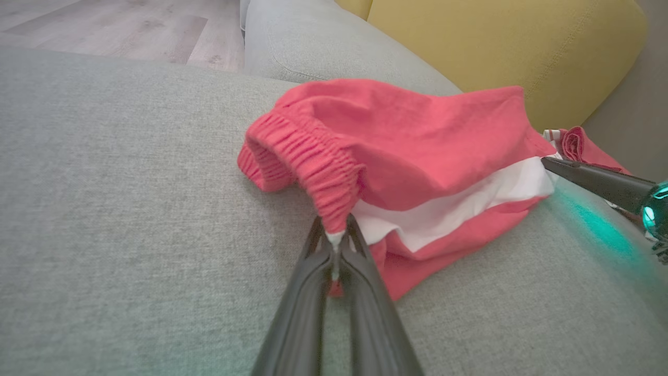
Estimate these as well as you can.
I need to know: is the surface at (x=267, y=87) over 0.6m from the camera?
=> no
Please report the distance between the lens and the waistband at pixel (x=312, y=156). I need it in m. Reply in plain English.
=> Depth: 0.090m.
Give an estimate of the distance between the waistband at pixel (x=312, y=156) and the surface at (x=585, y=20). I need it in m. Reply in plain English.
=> It's about 0.776m.
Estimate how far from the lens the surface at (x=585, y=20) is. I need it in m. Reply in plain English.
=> Around 0.506m.
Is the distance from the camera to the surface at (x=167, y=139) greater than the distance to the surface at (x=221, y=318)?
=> yes
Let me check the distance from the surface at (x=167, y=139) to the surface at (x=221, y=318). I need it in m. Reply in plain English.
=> Just about 0.121m.
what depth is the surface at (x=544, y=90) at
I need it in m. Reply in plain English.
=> 0.592m, roughly.
